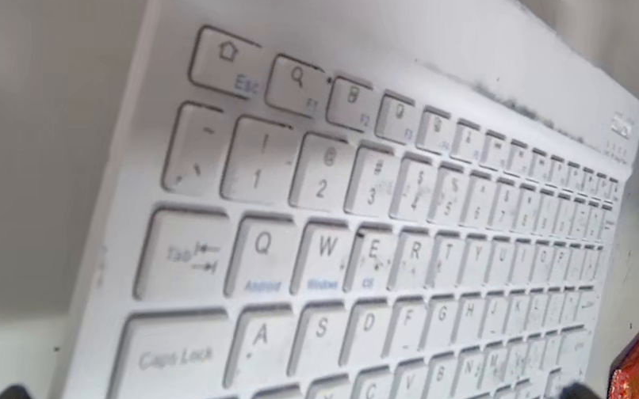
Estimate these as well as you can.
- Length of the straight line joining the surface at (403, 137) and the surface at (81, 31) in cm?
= 8.0
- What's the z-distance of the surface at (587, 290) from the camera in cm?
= 24.8
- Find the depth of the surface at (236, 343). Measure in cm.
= 10.3
